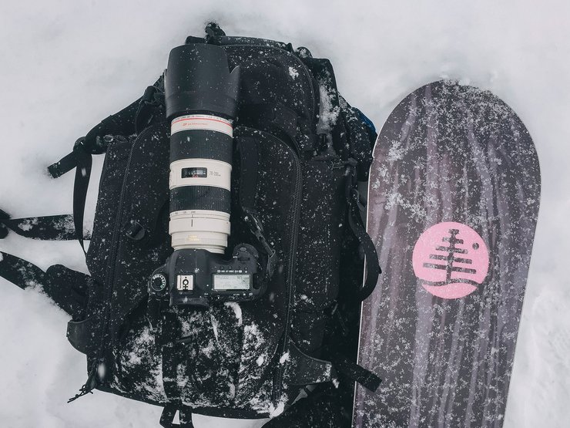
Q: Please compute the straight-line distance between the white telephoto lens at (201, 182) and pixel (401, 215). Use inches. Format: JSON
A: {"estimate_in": 15.5}
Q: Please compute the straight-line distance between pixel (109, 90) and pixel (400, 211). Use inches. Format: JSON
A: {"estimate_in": 22.7}
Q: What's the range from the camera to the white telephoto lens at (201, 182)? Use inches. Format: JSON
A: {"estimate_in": 34.2}
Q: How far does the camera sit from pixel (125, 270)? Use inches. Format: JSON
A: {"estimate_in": 37.2}
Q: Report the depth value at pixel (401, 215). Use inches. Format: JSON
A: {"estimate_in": 43.1}
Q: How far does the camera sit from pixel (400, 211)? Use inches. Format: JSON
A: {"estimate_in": 43.1}
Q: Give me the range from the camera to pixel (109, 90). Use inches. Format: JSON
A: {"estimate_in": 46.2}
